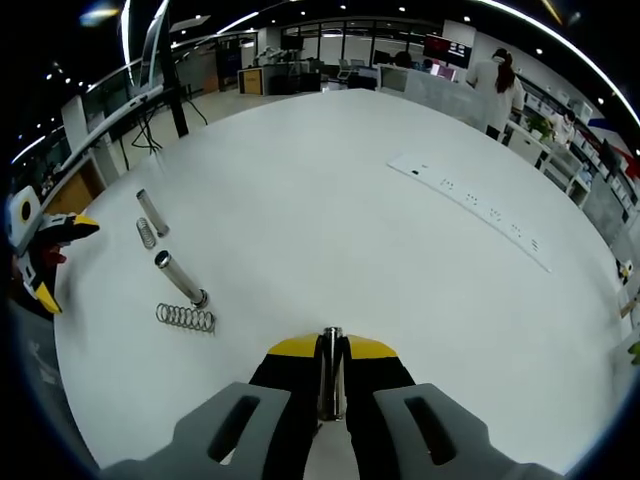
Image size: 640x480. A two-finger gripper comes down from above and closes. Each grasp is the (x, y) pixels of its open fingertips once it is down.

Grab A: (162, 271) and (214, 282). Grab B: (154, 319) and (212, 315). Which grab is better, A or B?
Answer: A

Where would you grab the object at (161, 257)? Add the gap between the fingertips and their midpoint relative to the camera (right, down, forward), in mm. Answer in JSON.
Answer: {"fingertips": [[185, 251], [187, 319]], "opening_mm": 58, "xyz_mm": [-101, 27, 122]}

